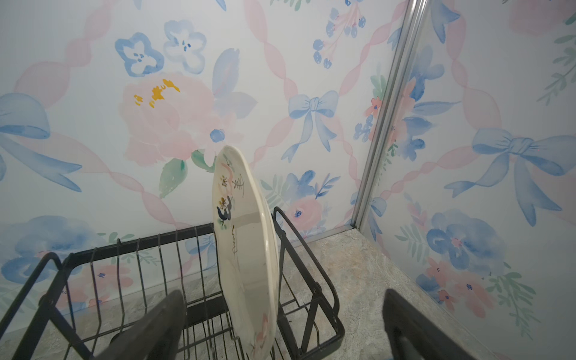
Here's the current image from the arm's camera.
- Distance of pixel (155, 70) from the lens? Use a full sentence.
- Pixel (155, 70) sits 34.3 centimetres from the camera.
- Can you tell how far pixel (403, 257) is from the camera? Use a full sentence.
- In this image, the depth of pixel (403, 257) is roughly 62.7 centimetres.
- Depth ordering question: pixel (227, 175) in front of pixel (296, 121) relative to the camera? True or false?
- True
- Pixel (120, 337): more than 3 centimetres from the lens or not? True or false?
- True
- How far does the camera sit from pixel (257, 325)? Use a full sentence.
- Along the camera's viewing axis, pixel (257, 325) is 17.3 centimetres out.
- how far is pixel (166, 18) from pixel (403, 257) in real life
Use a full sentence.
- The distance of pixel (403, 257) from pixel (166, 18) is about 78.8 centimetres.
